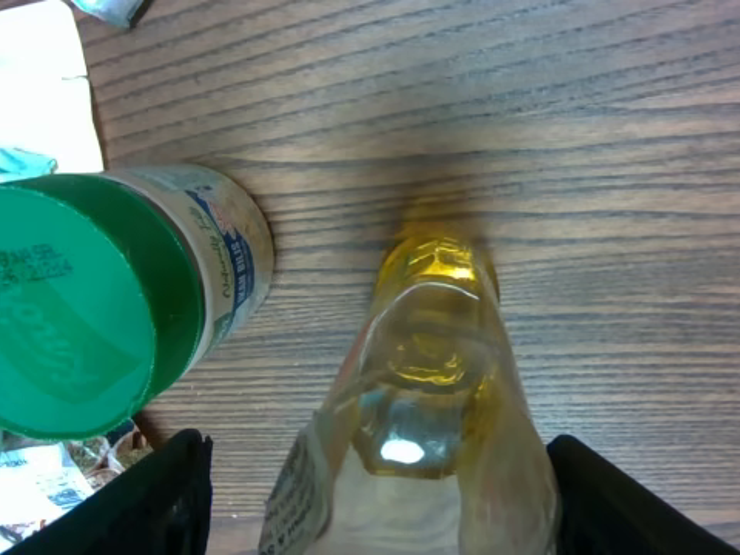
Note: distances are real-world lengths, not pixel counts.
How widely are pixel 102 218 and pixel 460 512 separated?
9.9cm

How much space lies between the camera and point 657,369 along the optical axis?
0.607ft

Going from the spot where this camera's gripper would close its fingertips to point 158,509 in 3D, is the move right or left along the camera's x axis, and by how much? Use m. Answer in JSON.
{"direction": "left", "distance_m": 0.035}

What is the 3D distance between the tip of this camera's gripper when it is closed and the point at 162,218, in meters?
0.085

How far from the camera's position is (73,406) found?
0.128 metres

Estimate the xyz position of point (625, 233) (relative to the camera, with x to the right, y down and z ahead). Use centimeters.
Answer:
(9.1, -1.6, 17.4)

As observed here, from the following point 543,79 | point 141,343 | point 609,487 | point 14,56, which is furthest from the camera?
point 14,56

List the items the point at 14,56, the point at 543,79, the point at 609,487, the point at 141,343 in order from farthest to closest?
the point at 14,56 → the point at 543,79 → the point at 141,343 → the point at 609,487

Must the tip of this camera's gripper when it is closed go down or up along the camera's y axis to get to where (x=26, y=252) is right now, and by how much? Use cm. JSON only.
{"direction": "up", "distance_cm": 4.0}

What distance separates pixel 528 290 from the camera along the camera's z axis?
18.5 cm

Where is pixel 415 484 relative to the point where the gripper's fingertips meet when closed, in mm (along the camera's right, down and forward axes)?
(3, -4, -22)

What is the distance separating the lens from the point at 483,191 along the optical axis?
178 millimetres

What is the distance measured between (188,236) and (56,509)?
0.491ft

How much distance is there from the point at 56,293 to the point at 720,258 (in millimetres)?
205

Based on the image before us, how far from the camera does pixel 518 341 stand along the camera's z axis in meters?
0.191

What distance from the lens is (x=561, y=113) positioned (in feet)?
0.549

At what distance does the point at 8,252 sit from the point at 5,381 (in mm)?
35

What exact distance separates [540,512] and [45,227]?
0.385 ft

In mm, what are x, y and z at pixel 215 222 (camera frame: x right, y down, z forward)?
(-46, -16, 152)

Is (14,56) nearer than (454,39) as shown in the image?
No

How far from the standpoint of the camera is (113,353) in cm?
12.2

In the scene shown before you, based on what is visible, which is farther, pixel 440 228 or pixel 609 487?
pixel 440 228

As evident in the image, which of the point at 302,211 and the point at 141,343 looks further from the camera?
the point at 302,211

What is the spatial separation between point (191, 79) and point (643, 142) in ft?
0.530

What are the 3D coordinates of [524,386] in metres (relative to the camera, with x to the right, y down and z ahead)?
(0.061, 0.043, 0.195)

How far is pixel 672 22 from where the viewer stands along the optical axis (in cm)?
15.5

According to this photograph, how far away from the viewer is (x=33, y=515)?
209 millimetres
